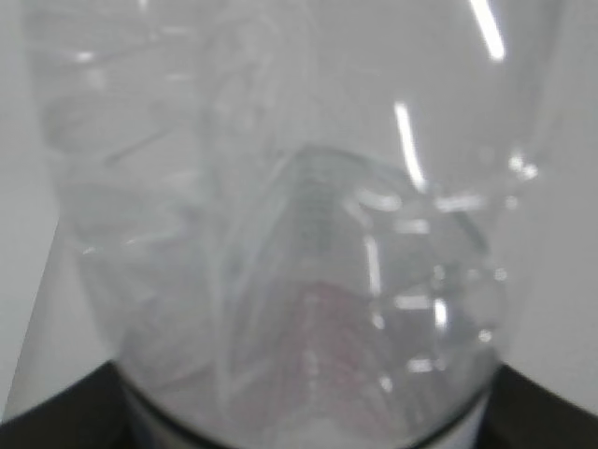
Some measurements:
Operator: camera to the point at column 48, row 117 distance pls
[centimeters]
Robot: Seen from the camera, the point at column 48, row 117 lies at a depth of 42.0 centimeters.
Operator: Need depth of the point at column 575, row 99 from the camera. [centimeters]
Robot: The z-distance from the camera to the point at column 575, row 99 is 36.2 centimeters.
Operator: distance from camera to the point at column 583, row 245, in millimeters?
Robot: From where the picture was taken, the point at column 583, row 245 is about 327 millimeters away.
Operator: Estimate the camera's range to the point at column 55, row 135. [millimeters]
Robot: From the lens, the point at column 55, row 135 is about 419 millimeters away.
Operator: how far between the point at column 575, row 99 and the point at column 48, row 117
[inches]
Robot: A string stretched from the point at column 575, row 99 to the point at column 48, row 117 would measure 17.6 inches.
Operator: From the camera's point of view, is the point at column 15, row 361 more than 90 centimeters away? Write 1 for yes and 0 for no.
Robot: 0
